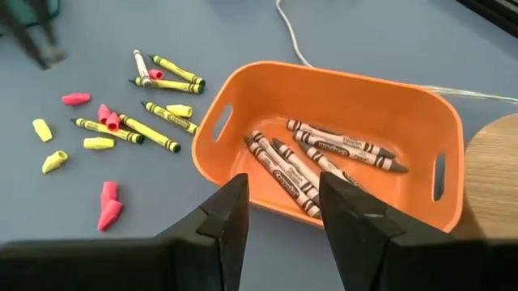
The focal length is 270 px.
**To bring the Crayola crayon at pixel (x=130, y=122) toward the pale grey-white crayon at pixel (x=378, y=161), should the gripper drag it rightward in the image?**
Yes.

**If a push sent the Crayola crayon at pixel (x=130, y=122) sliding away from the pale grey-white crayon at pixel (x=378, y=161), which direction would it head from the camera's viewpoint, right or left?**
Left.

